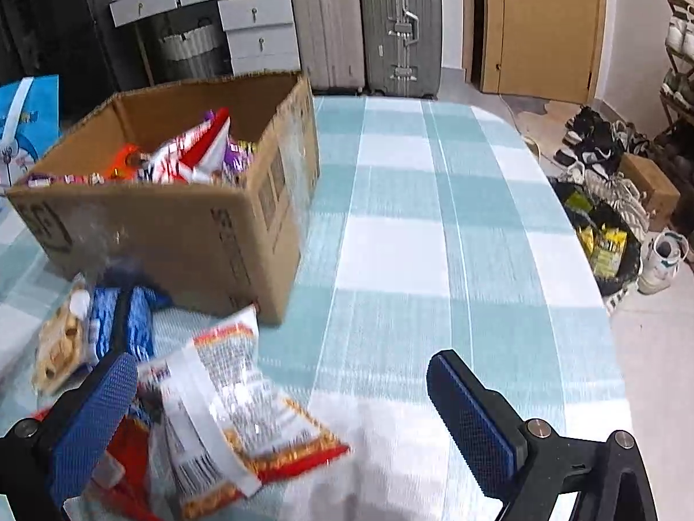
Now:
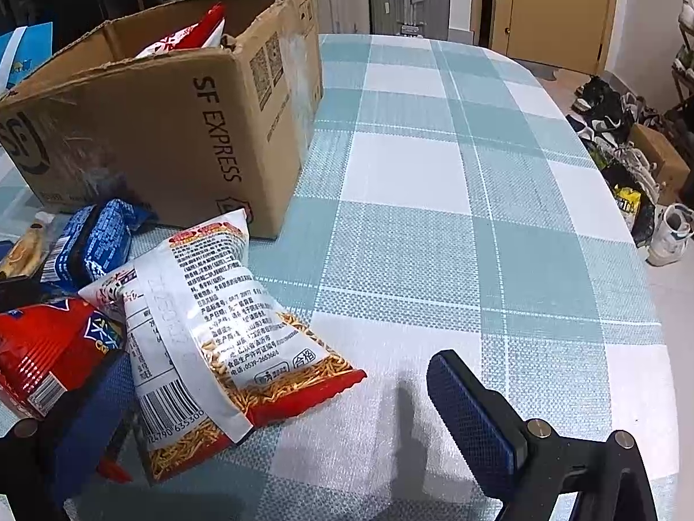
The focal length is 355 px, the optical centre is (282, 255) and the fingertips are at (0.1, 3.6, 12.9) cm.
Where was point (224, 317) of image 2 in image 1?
[240, 407]
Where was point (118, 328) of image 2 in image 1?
[152, 406]
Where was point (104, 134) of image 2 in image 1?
[128, 234]
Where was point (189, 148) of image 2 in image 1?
[205, 255]
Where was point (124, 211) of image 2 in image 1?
[147, 297]
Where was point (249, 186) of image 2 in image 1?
[257, 288]
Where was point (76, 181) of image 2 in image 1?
[98, 264]
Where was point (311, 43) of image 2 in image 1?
[309, 135]
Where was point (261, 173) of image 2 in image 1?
[268, 282]
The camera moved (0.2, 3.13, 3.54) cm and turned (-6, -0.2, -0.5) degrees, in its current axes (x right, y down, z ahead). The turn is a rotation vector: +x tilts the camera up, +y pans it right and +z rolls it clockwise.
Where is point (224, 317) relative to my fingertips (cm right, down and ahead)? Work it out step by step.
In image 1: (240, 407)
Lens distortion: too large to triangulate
Depth by eye: about 12.1 cm
Right of the camera = (x - centre x) * depth / focal length = (224 - 282) * 12.1 / 355 = -2.0 cm
Down from the camera = (y - centre y) * depth / focal length = (317 - 255) * 12.1 / 355 = 2.1 cm
From the fingertips = (right, down, depth) - fingertips = (-2.0, 2.1, 12.1) - (0.1, 3.6, 12.9) = (-2.1, -1.5, -0.8) cm
Would closing now pinch that exact spot? maybe
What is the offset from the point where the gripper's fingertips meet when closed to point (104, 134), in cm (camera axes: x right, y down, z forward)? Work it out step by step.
In image 1: (128, 234)
Lens distortion: too large to triangulate
Depth by eye: about 17.0 cm
Right of the camera: about -9.8 cm
Down from the camera: about -6.7 cm
From the fingertips = (right, down, depth) - fingertips = (-9.8, -6.7, 17.0) - (0.1, 3.6, 12.9) = (-9.9, -10.3, 4.1) cm
Would closing now pinch that exact spot? no
